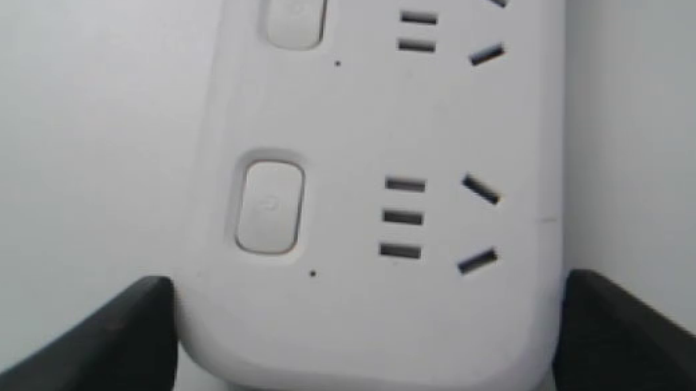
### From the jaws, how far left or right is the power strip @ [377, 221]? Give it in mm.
1 mm to the right

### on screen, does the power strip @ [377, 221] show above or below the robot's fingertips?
above

